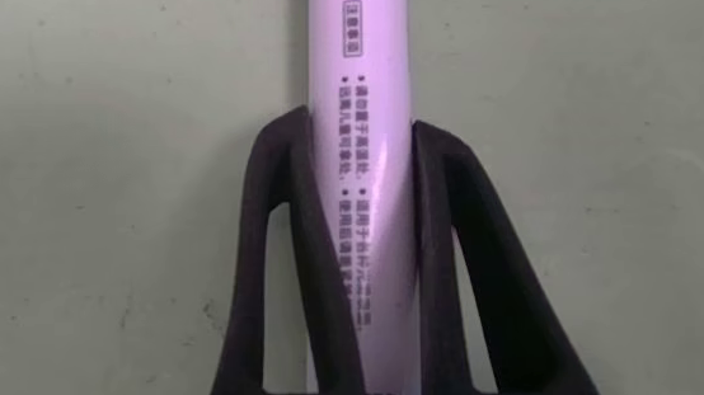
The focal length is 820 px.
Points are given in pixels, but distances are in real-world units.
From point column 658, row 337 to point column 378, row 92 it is 56 millimeters.
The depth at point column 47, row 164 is 132 millimeters.
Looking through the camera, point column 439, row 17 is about 140 millimeters away.
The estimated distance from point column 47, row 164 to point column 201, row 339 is 39 millimeters.
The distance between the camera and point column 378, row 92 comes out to 114 millimeters.
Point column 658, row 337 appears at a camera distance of 126 millimeters.
